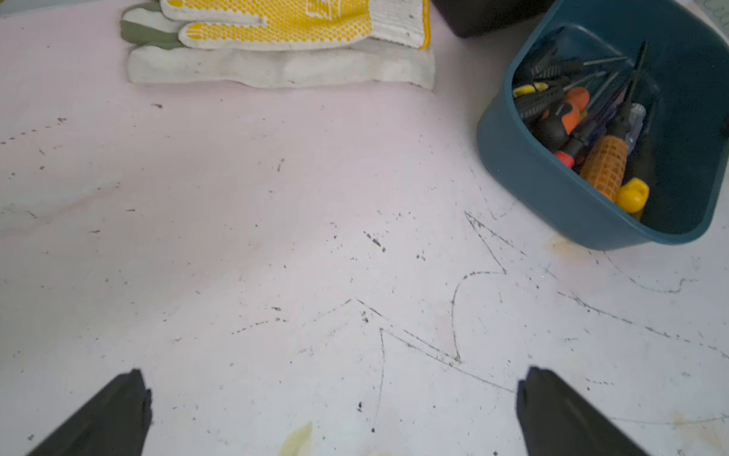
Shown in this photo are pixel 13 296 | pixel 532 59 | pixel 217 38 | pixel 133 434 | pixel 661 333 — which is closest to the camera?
pixel 133 434

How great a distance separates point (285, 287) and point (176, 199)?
0.093m

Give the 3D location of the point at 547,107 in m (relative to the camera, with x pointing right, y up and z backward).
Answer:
(0.165, 0.104, -0.363)

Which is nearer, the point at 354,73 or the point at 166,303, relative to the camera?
the point at 166,303

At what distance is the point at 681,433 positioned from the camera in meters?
0.300

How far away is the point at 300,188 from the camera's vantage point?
287 mm

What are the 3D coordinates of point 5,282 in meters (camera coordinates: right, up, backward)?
(-0.210, -0.029, -0.223)

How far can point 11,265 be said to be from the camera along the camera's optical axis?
22.6cm

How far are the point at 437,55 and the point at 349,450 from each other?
303 millimetres

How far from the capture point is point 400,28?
343 mm

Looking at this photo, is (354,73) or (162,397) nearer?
(162,397)

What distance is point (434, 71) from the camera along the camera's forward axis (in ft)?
1.154

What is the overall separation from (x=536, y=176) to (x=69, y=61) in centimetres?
35.9

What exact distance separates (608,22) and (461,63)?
0.182 meters

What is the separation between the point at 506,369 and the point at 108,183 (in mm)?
289

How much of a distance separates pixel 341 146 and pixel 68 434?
9.95 inches

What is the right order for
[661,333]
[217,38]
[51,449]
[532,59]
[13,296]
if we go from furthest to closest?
[532,59], [661,333], [217,38], [13,296], [51,449]

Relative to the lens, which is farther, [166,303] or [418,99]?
[418,99]

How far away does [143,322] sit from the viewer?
23.6cm

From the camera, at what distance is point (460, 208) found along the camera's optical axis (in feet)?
1.028

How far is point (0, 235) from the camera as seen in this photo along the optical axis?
0.229 metres

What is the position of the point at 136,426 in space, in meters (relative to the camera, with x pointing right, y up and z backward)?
(-0.054, -0.043, -0.097)

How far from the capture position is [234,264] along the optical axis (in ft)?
0.853
